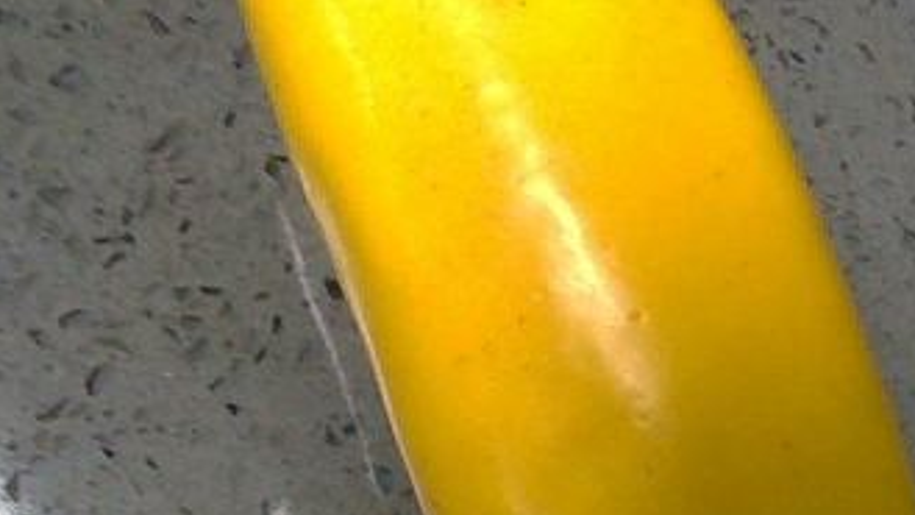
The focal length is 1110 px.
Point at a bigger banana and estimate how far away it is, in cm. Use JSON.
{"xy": [543, 151], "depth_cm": 7.1}
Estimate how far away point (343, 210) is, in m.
0.08
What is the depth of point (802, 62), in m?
0.13
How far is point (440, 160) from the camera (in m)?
0.07
